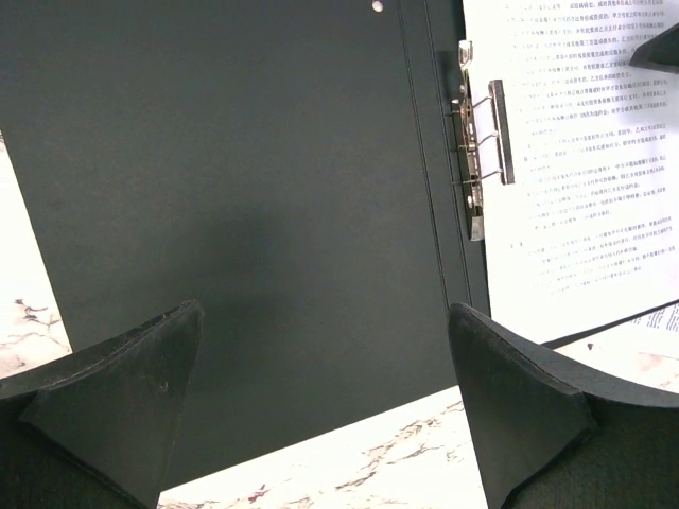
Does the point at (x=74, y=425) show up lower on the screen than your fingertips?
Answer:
Yes.
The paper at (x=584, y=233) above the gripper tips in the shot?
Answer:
Yes.
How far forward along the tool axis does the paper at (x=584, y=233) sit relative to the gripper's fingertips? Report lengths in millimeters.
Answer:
148 millimeters more.
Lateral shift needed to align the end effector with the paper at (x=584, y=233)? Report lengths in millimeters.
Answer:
I'd say 201 millimeters right.
